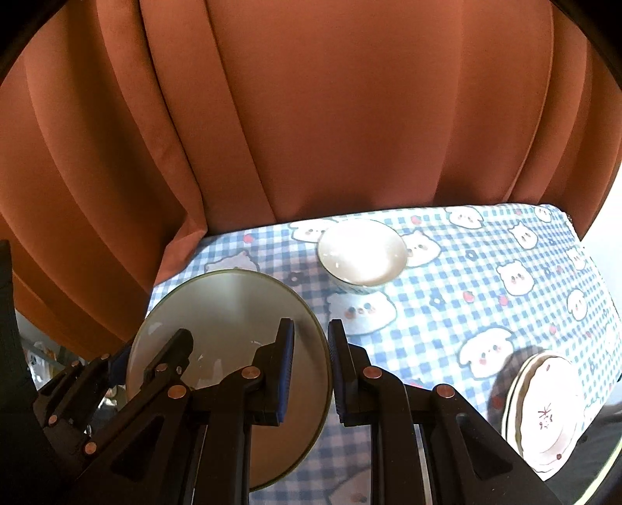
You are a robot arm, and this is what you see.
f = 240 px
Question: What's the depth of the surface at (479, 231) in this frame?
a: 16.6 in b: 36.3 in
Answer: a: 16.6 in

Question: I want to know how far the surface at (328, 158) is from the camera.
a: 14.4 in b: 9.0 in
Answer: a: 14.4 in

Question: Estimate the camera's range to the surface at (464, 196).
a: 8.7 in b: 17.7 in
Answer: b: 17.7 in

